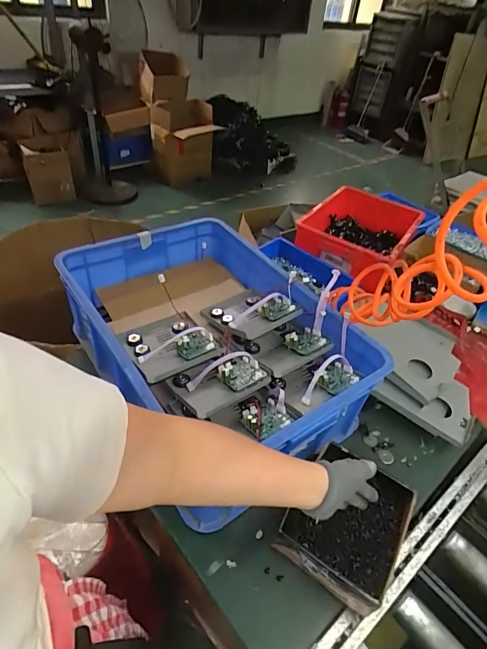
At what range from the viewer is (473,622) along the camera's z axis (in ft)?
3.517

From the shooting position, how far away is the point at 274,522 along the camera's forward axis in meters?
0.650

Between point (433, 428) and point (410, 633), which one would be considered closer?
point (410, 633)

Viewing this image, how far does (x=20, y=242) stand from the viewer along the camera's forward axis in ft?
4.430

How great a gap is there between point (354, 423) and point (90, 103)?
247.4cm

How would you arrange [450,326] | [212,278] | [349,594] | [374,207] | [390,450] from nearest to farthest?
[349,594], [390,450], [212,278], [450,326], [374,207]

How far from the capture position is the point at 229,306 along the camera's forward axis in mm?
877

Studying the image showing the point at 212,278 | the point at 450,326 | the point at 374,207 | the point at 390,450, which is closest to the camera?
the point at 390,450

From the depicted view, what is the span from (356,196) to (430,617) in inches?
45.98

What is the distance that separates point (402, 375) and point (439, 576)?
2.536ft

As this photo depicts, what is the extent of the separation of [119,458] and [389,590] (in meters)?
0.571

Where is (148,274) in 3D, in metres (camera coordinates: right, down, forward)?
(-0.229, -0.120, 0.942)

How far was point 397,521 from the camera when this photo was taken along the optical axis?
63.2cm

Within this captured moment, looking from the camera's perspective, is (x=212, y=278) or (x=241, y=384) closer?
(x=241, y=384)

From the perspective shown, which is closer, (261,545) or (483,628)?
(261,545)

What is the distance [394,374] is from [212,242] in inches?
21.32

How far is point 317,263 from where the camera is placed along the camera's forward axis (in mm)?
1172

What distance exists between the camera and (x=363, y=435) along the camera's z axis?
2.612ft

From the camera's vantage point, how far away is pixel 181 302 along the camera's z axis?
35.42 inches

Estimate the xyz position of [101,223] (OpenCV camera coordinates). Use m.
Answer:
(-0.495, -0.350, 1.358)

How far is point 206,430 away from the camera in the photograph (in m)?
0.388

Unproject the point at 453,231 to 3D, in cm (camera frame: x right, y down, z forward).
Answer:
(75.3, -33.5, 139.8)

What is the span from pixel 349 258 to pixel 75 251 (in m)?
0.723
